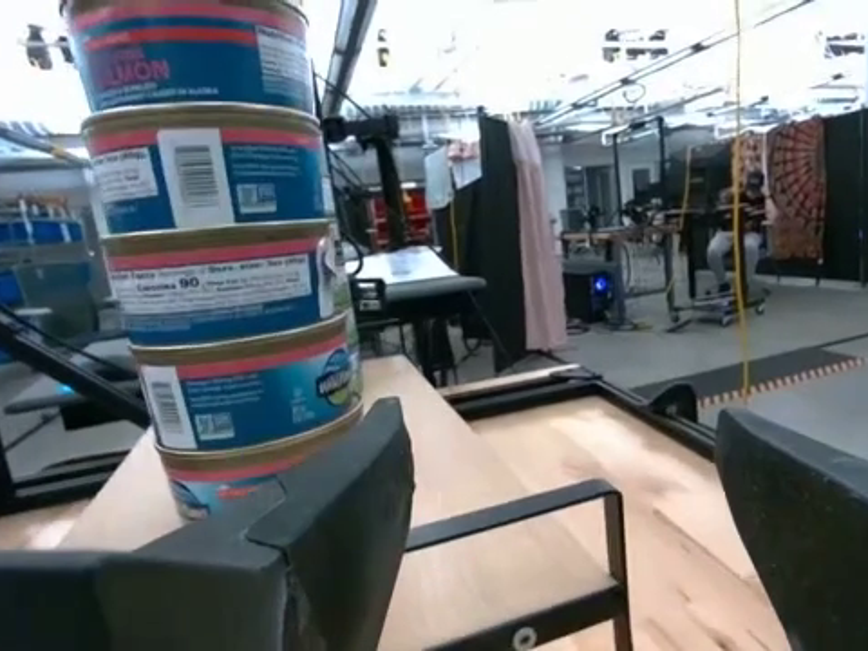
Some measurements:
<question>Is the tin at (205, 165) right of the gripper or left of it?</question>
<answer>left</answer>
<question>Homework: given the wrist camera view, must the robot's hand move up or down to point directly at the tin at (205, 165)?</question>
<answer>up</answer>
<question>how far in front of the tool tip is the tin at (205, 165), along the approach</question>
<answer>11.1 cm</answer>
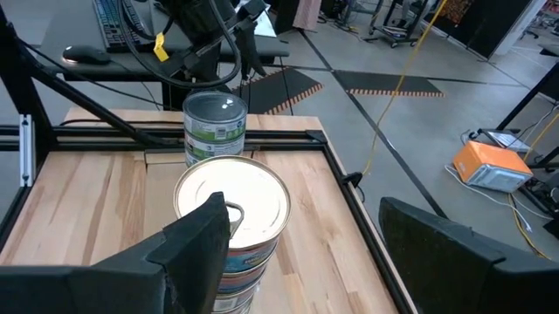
<question>Is the tin at (236, 175) right of the gripper or left of it?</question>
<answer>left</answer>
<question>how far in front of the tool tip is the tin at (236, 175), along the approach</question>
<answer>11.0 cm</answer>
